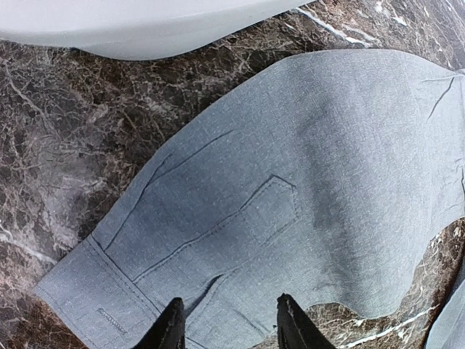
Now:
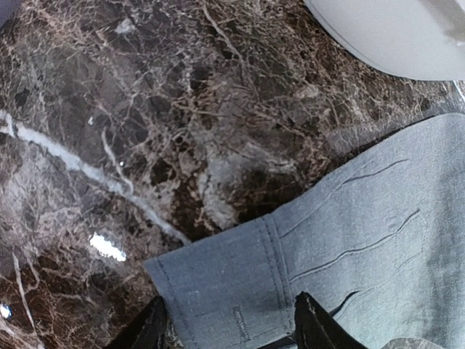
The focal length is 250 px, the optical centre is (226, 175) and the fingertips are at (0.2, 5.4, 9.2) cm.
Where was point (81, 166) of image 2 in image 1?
out of view
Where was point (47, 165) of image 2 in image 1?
out of view
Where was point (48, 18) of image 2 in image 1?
out of view
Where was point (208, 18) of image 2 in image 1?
[15, 89]
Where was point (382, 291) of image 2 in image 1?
[253, 269]
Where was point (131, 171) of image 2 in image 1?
[7, 224]
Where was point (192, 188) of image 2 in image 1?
[42, 224]
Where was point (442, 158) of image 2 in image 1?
[293, 108]
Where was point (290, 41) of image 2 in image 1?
[75, 75]
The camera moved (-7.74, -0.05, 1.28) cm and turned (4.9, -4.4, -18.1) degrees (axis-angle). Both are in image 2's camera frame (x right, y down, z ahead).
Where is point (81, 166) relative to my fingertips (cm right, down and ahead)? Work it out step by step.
Same point in image 1: out of view, so can't triangulate
Depth by eye ≈ 8.7 cm
Right of the camera ≈ -5.7 cm
Down from the camera ≈ -0.4 cm
Offset = (right, down, depth) − fingertips = (-5.7, -0.4, 8.7) − (0.2, 5.4, 9.2) = (-5.9, -5.8, -0.5) cm
Would the fingertips close on that exact spot? no
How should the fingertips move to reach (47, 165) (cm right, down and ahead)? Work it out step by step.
Same point in image 1: out of view, so can't triangulate
Depth by eye ≈ 8.4 cm
Right of the camera ≈ -7.3 cm
Down from the camera ≈ -0.4 cm
Offset = (right, down, depth) − fingertips = (-7.3, -0.4, 8.4) − (0.2, 5.4, 9.2) = (-7.5, -5.8, -0.8) cm
Would the fingertips close on that exact spot? no
